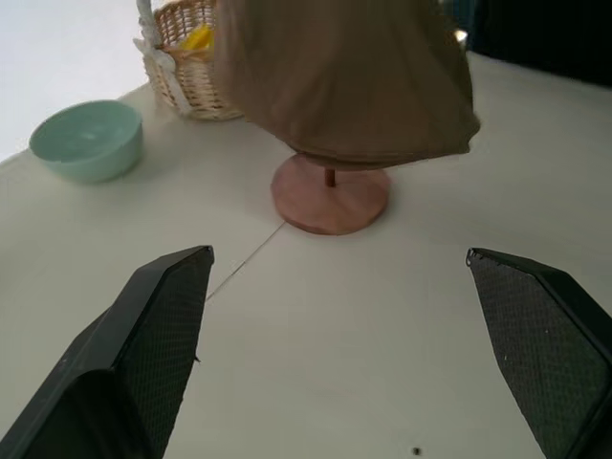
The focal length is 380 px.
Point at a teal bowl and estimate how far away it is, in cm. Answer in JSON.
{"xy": [89, 139], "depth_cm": 50.7}
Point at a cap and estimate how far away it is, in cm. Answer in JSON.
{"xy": [344, 80], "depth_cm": 24.4}
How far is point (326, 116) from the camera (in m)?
0.254
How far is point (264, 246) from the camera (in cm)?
40.3
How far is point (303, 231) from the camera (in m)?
0.413
